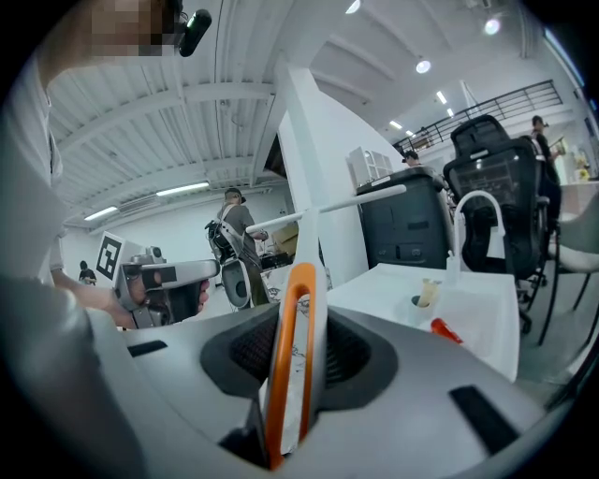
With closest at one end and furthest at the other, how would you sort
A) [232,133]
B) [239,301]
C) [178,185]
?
[239,301], [232,133], [178,185]

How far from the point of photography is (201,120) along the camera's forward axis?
1.378 m

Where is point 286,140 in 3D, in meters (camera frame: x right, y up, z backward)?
(-0.178, 1.340, -1.739)

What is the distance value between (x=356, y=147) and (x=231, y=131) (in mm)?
2057

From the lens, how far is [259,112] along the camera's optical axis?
1.564 metres

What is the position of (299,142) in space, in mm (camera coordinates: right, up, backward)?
(2, 712, -949)

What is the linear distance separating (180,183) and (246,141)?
1606 mm

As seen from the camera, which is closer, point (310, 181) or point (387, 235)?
point (387, 235)

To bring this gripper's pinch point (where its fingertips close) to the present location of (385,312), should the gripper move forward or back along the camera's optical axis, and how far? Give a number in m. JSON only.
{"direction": "forward", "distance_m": 0.367}

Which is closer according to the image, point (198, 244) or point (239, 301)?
point (239, 301)

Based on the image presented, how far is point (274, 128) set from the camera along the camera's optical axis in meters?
1.738

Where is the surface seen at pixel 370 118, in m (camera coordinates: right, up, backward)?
(2.328, 3.947, -3.585)

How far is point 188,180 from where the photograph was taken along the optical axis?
7.739 feet

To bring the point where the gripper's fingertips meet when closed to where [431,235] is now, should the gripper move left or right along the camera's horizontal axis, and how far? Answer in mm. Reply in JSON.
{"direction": "right", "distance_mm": 730}

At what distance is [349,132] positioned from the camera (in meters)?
2.078

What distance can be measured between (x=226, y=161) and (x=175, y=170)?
108.2 centimetres

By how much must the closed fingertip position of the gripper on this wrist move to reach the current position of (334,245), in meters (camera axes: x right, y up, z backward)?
(0.230, 0.001, -0.785)

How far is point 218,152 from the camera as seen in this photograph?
225.6cm

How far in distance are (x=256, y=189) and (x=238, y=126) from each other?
2.151 metres

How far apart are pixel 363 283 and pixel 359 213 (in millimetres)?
527

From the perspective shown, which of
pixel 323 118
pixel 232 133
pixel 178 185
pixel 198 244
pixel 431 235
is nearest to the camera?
pixel 431 235

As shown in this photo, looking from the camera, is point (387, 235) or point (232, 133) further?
point (232, 133)

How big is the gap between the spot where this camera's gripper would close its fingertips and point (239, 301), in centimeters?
130.9

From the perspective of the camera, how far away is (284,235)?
212.4 cm

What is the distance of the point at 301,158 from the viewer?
3.243ft

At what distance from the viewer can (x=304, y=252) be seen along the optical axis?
0.119 meters

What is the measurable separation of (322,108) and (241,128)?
1.620m
